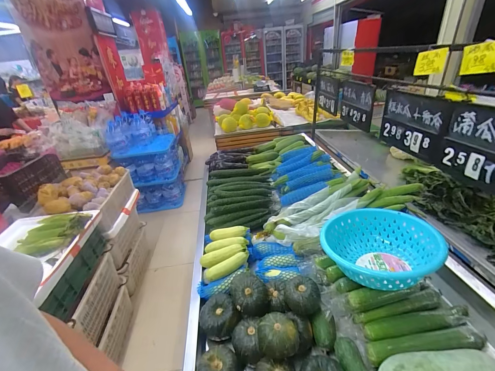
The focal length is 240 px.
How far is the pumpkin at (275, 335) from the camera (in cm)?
62.2
